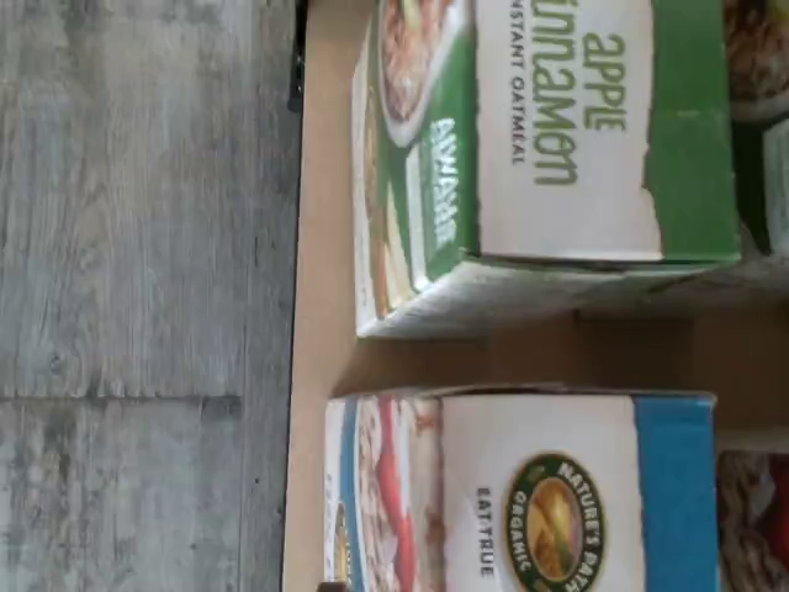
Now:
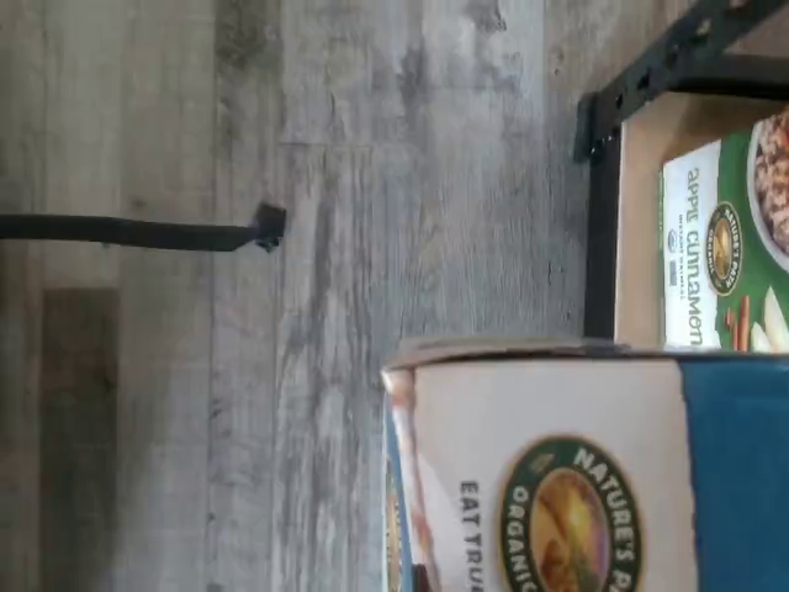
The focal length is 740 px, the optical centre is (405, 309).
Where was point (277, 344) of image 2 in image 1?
out of view
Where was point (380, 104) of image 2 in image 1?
[33, 30]
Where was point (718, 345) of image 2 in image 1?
[374, 299]
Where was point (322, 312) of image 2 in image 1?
out of view
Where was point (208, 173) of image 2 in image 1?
out of view
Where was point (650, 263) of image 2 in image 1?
[341, 215]
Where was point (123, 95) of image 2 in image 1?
out of view
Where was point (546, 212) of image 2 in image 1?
[253, 172]
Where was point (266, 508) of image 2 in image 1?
out of view
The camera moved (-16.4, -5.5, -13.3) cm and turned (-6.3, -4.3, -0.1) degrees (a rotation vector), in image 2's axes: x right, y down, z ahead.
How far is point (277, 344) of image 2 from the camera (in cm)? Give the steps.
Match in image 1: out of view, so can't triangulate
Depth ≈ 55.2 cm
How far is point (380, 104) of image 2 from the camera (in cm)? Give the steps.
Match in image 1: (33, 30)
Lens distortion: small
With the camera's turn undone = (33, 30) rotated by (6.3, 4.3, 0.1) degrees = (85, -56)
Disparity in x = 85 − 380 = -295 px
Pixels from centre = 85 − 405 = -320 px
Depth = (focal length × move right − pixels from centre × move ahead) / disparity = (740 × (-16.4) − (-320) × (-13.3)) / (-295) = (-12136 − 4256) / (-295) = -16392 / (-295) = 55.6 cm
